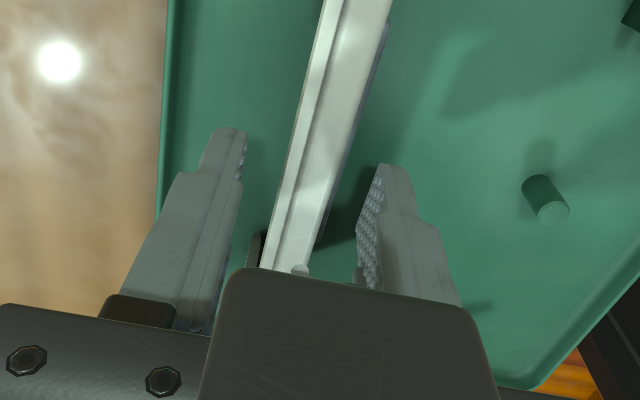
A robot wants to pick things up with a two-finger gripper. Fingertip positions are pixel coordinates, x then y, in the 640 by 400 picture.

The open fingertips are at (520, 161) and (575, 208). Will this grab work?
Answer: Yes

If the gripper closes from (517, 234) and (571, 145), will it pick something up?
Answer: Yes

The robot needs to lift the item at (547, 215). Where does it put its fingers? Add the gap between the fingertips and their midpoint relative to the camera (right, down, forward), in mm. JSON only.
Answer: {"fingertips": [[503, 210], [579, 171]], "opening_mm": 36, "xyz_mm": [101, -4, 216]}

